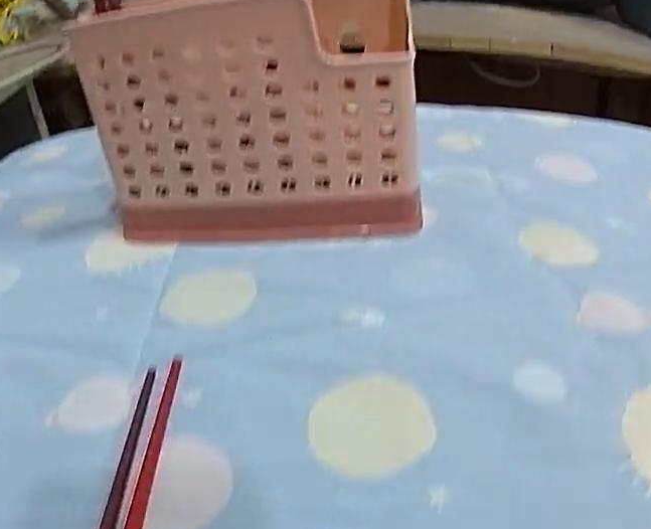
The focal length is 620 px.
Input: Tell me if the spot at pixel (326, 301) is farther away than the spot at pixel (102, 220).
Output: No.
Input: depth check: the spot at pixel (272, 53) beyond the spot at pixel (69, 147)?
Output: No.
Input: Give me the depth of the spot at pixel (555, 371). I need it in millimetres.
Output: 267 mm.
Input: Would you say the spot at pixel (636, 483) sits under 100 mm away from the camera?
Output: No.
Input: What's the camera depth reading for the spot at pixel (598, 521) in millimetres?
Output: 203 mm.
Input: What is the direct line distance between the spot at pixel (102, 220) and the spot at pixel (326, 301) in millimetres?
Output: 188 mm.
